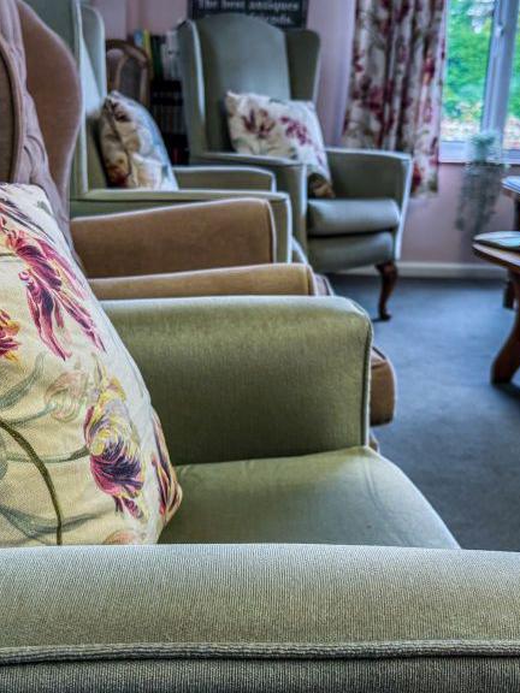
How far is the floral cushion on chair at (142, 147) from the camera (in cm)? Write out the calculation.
Opposite edges: (113, 91), (145, 189)
Physical span ≈ 29.2 cm
Span in the image = √((145 − 113)² + (189 − 91)²) = 103 px
Focal length ≈ 810 px
Depth = focal length × physical span / span in the image = 810 × 29.2 / 103 = 229.6 cm
